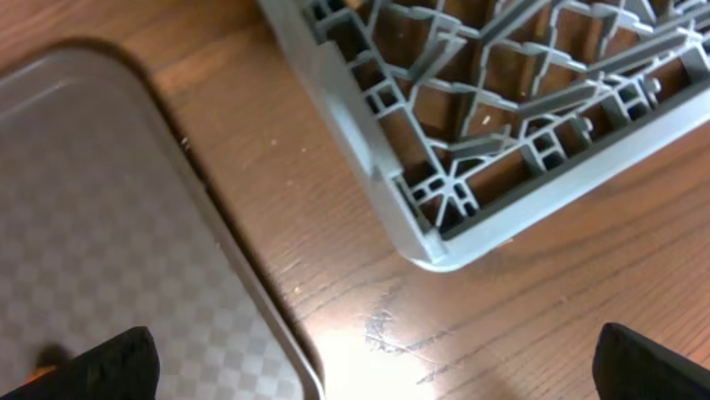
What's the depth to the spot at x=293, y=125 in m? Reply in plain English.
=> Estimated at 0.297 m.
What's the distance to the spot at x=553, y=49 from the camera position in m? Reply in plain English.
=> The spot at x=553, y=49 sits about 0.290 m away.
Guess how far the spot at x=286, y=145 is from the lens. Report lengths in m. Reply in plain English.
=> Its depth is about 0.297 m.
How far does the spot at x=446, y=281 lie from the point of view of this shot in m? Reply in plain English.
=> It's about 0.306 m away.
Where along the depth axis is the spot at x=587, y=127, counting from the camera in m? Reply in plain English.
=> 0.289 m.
